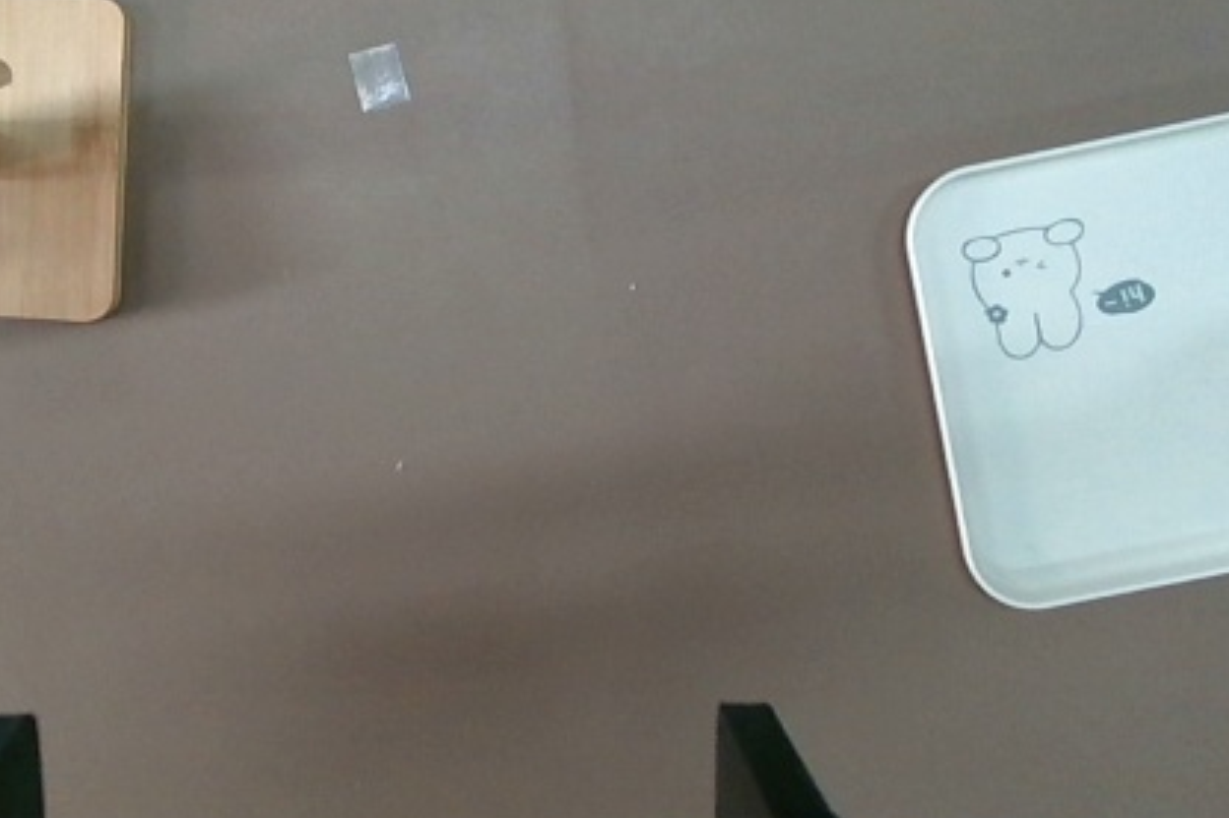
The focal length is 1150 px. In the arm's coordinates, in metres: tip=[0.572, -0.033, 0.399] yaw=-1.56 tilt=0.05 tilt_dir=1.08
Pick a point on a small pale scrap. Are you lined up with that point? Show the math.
Small pale scrap: pixel (373, 66)
Where the gripper would land: (478, 377)
Gap right in the image ≈ -0.049 m
Gap up in the image ≈ 0.154 m
Image right, in the arm's axes = (cos(yaw), sin(yaw)) = (cos(-1.56), sin(-1.56)) = (0.011, -1.000)
Image up, in the arm's axes = (-sin(yaw), cos(yaw)) = (1.000, 0.011)
Move = gap right · image right + gap up · image up = -0.049 · (0.011, -1.000) + 0.154 · (1.000, 0.011) = (0.153, 0.051) m
Goal = tip + move = (0.572, -0.033) + (0.153, 0.051) = (0.725, 0.018) m
Length of the move = √(0.153² + 0.051²) = 0.161 m
Lined up (within 0.02 m)? 0.161 ≥ 0.02, so no
